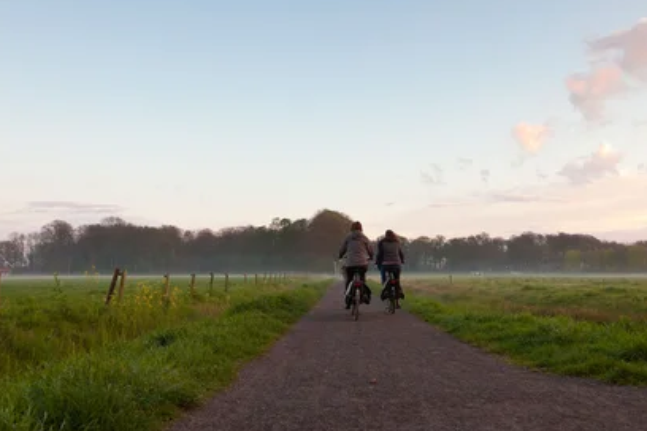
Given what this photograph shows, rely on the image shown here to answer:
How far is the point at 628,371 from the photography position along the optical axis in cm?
771

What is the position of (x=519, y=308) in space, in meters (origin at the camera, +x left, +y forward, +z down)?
(-6.99, 20.19, 3.32)

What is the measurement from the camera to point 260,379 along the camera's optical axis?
26.4 ft

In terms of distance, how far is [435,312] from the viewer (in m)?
17.9

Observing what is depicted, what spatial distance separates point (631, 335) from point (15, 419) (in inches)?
364

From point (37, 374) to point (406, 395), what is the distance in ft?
14.4

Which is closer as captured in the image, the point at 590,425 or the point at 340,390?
the point at 590,425

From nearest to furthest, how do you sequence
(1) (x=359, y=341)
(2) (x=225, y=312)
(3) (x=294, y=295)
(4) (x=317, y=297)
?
(1) (x=359, y=341) < (2) (x=225, y=312) < (3) (x=294, y=295) < (4) (x=317, y=297)

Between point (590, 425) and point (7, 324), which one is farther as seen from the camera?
point (7, 324)

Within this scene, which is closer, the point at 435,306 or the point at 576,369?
the point at 576,369

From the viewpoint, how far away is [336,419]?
5732 mm

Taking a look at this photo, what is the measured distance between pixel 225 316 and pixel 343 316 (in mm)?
4312

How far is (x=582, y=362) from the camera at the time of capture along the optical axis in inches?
331

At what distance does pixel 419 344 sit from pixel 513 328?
2152mm

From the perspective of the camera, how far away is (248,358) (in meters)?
9.96

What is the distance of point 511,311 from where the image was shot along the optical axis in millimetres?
18272

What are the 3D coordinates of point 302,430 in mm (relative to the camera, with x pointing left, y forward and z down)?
(183, 5354, 1958)

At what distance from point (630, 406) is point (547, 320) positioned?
6783 millimetres

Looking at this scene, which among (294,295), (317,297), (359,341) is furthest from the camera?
(317,297)

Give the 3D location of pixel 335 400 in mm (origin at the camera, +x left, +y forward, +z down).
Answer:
(-148, 6603, 2091)

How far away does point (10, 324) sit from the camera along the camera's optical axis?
12107 mm

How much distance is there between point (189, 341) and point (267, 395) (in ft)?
10.8

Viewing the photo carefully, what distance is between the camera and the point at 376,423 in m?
5.51
